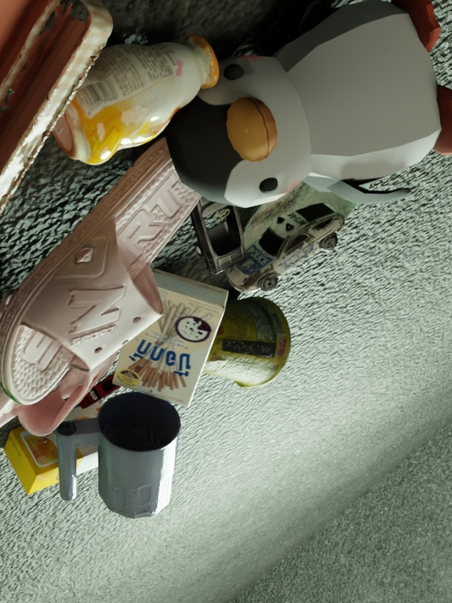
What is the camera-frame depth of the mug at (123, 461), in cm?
85.8
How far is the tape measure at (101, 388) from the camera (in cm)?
87.7
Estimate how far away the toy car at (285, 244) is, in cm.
73.5
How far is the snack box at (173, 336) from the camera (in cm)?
80.4
